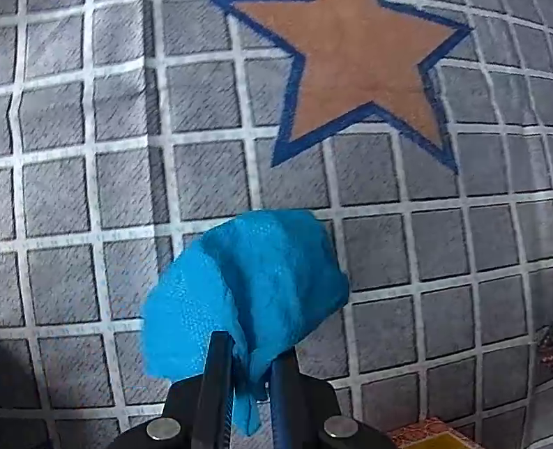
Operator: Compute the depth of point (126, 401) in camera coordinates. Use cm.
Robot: approximately 19.8 cm
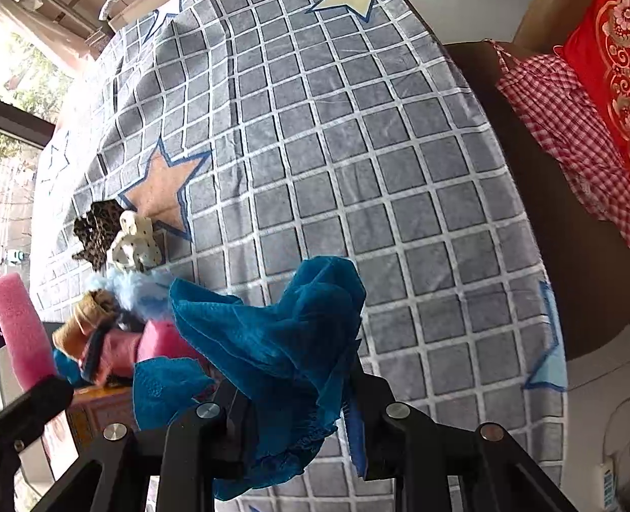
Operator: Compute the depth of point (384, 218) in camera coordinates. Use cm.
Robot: approximately 24.7 cm
